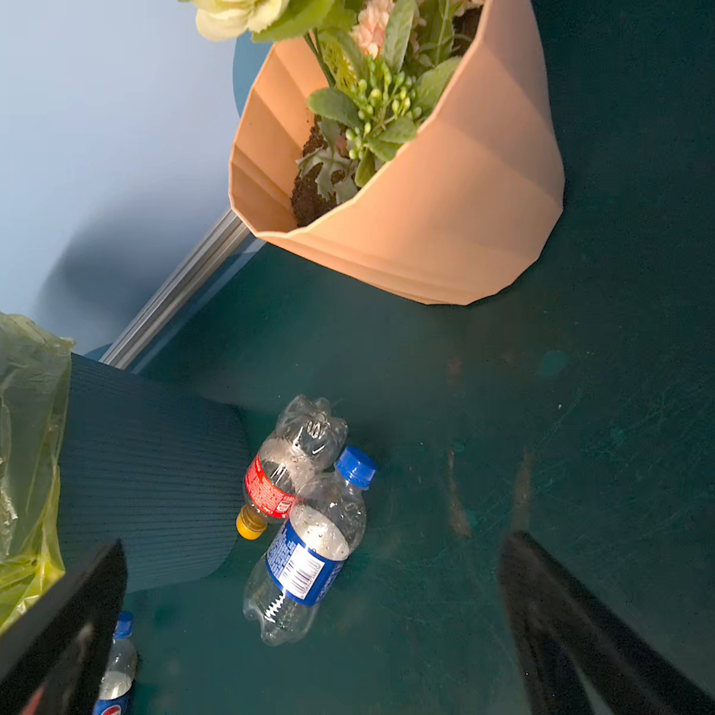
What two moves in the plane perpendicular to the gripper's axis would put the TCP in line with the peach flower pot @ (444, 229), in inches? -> 3.3in to the right / 1.3in up.
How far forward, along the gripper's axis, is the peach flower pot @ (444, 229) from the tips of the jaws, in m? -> 0.159m.
